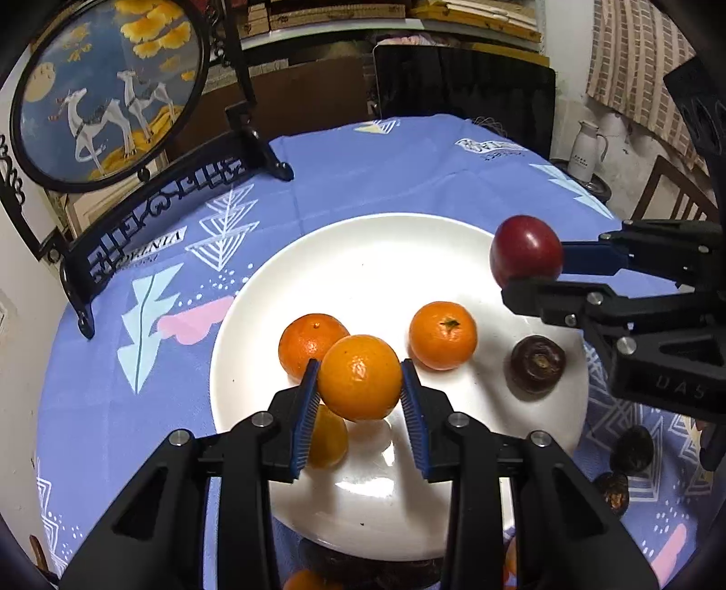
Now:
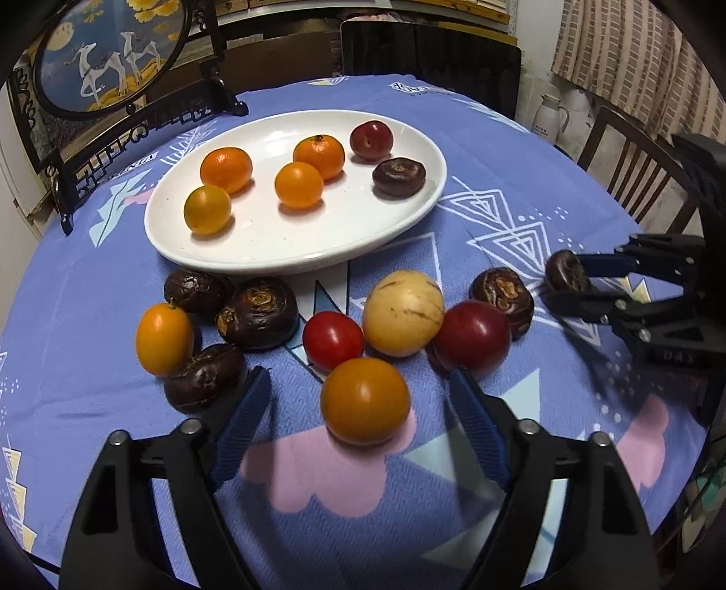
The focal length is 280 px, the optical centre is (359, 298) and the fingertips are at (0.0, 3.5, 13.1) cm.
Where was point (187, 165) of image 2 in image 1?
[245, 314]
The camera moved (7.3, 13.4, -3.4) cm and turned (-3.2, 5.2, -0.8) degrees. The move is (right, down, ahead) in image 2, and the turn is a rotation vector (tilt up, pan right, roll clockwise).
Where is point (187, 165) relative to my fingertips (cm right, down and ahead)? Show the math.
Same point in image 1: (245, 314)
Lens distortion: too large to triangulate
Depth by eye ≈ 22.1 cm
Right of the camera ≈ -17.5 cm
Down from the camera ≈ -13.5 cm
From the fingertips = (right, down, depth) - fingertips = (-17.5, -13.5, 22.1) - (0.0, 3.5, 13.1) = (-17.5, -17.0, 9.0) cm
Between the fingers? no
